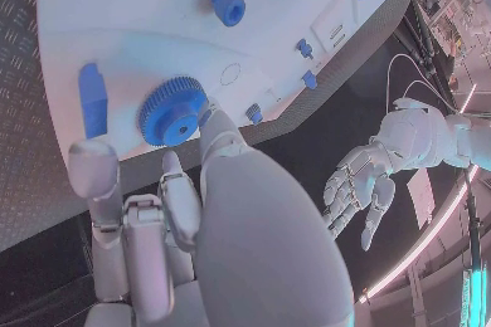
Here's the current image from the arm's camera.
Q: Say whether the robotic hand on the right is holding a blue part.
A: No, it's empty.
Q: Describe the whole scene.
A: A robotic hand with pale fingers reaches toward a white board that has several blue parts on it, including a large toothed wheel. A second robotic hand is open on the right. Behind them are a dark area, cables and bright strips of light.
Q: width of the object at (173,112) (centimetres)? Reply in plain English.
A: Approximately 5.4 cm.
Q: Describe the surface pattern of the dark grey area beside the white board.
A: A raised, repeating tread-like texture
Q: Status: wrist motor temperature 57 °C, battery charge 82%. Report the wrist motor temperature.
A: 57 °C
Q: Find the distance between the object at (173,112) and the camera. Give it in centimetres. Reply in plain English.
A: I'd say 11.5 cm.
